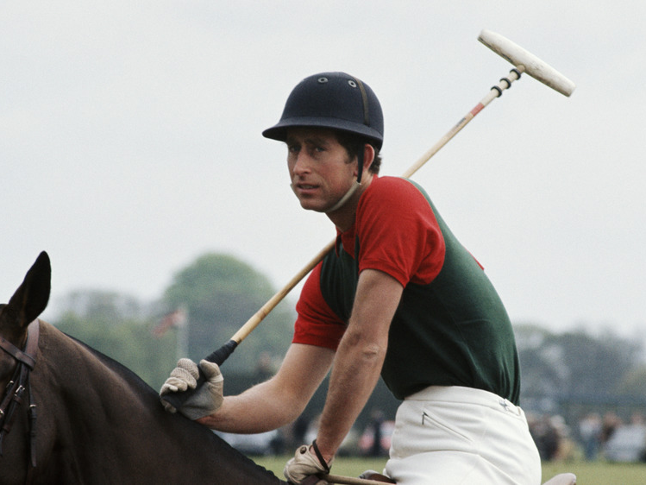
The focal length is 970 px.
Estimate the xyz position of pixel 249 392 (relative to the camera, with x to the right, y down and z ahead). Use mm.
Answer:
(-327, 669, 4331)

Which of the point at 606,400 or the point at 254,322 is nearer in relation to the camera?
the point at 254,322

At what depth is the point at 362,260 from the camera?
3.67m

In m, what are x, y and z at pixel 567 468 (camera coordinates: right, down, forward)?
(7.28, 6.73, 28.75)

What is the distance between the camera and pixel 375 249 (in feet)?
11.9

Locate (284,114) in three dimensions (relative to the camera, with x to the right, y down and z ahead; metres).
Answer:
(-0.16, -0.53, 4.00)

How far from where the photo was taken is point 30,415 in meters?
3.25

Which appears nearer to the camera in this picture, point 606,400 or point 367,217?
point 367,217

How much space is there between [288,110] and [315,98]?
5.1 inches

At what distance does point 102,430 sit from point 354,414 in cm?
94

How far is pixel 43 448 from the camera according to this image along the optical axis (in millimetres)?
3287

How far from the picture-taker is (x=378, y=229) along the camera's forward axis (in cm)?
364

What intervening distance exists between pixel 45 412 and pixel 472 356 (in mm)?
1610

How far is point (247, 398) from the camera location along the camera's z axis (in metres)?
4.24

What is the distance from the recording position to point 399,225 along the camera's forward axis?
362 centimetres

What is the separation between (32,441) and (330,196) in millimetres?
1467

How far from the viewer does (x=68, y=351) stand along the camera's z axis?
348cm

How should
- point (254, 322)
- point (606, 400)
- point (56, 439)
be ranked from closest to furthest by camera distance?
1. point (56, 439)
2. point (254, 322)
3. point (606, 400)

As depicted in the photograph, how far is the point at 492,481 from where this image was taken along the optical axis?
370cm

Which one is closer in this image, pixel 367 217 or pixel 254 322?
pixel 367 217

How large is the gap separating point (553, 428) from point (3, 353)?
30.5m

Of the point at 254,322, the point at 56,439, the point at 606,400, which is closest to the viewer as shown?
the point at 56,439

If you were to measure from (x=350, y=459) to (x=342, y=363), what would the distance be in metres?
27.2
